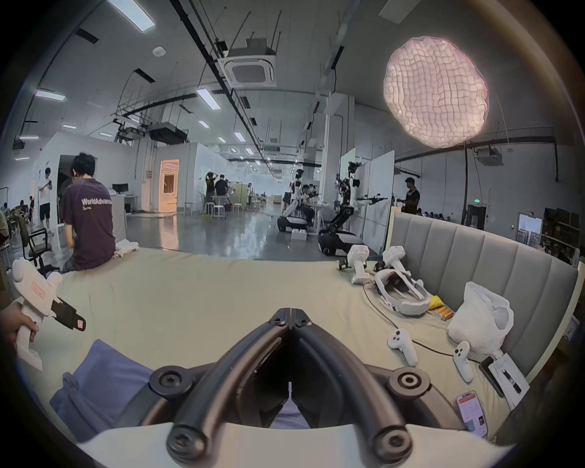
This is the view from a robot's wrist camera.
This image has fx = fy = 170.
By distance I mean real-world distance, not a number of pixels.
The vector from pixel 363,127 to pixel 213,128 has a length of 20 ft.
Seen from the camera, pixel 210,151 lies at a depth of 21 ft.
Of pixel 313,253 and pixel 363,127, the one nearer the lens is pixel 313,253.
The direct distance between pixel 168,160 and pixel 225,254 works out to 20 ft.
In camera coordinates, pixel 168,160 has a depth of 18 ft.
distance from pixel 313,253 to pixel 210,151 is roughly 22 ft
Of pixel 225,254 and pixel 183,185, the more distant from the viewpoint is pixel 183,185.
